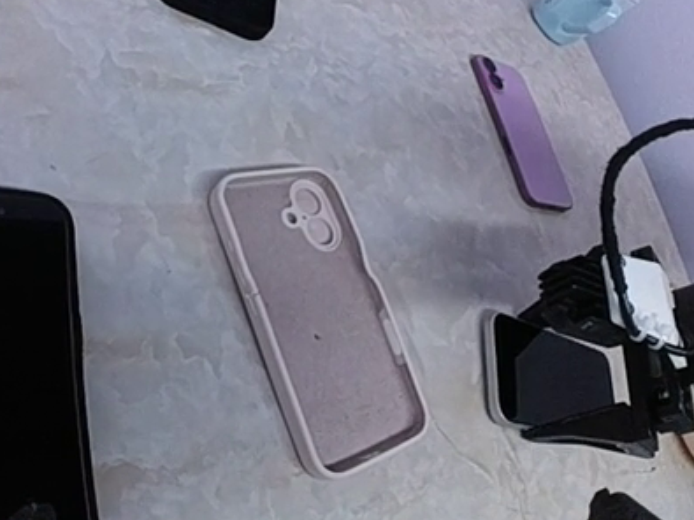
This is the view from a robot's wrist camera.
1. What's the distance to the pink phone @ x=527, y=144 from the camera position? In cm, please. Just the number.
49.8
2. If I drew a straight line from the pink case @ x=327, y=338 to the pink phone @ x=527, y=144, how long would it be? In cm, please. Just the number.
29.1
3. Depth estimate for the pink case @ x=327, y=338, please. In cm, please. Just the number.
30.0
